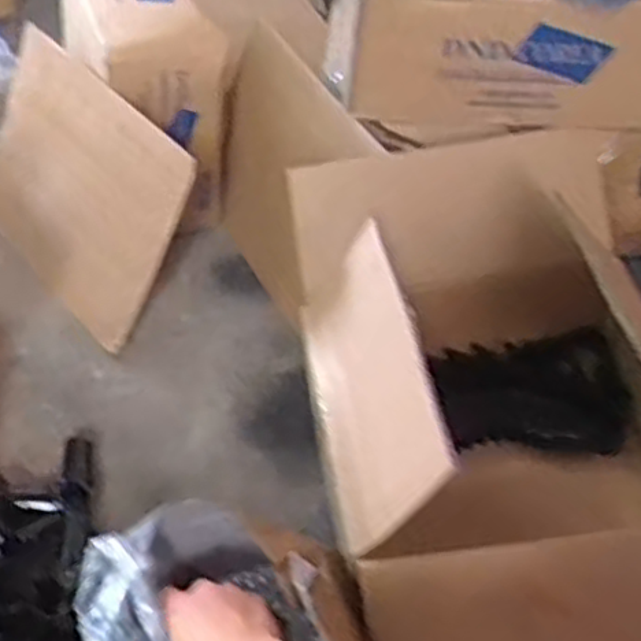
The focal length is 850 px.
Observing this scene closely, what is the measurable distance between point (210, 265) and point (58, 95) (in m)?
0.296

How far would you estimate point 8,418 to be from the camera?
2.893 feet

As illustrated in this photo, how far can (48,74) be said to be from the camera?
0.951 m

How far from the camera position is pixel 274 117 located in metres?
1.018

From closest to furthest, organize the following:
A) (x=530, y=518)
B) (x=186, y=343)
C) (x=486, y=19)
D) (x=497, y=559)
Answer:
(x=497, y=559) → (x=486, y=19) → (x=530, y=518) → (x=186, y=343)

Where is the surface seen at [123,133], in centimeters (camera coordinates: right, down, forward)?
(-21.2, -20.2, 88.8)

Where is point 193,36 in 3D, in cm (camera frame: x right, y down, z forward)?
(-13.9, -31.4, 90.8)

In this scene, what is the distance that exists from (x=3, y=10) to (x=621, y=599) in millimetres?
1278

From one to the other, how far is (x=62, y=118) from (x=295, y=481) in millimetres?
485

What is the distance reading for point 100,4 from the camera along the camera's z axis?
0.966 metres

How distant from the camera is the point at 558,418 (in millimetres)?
893

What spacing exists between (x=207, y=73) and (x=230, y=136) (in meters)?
0.153

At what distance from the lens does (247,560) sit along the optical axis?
2.525 ft

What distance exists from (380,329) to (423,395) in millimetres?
90

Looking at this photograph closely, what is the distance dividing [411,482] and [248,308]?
41.6cm

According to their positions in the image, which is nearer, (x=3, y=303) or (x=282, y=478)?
(x=282, y=478)

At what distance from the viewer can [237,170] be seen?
111.1cm

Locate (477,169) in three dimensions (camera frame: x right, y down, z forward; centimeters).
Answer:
(16.7, -16.5, 93.6)

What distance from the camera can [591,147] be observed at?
2.842 feet

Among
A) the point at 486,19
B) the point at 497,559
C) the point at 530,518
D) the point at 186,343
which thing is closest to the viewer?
the point at 497,559

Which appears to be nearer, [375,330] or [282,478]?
[375,330]

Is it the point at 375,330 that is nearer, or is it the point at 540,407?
the point at 375,330

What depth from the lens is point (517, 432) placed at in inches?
35.15
